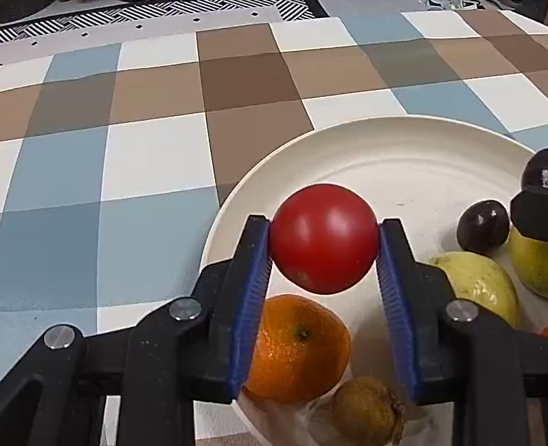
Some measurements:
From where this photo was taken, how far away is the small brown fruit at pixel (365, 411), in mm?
Maybe 152 mm.
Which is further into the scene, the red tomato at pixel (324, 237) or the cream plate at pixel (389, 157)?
The cream plate is the more distant one.
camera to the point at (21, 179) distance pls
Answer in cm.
26.2 cm from the camera.
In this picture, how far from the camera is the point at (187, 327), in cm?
8.0 cm from the camera.
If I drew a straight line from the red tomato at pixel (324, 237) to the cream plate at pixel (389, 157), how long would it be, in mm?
They're about 164 mm apart.
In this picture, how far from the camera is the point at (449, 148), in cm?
The camera is 25.6 cm from the point at (449, 148).
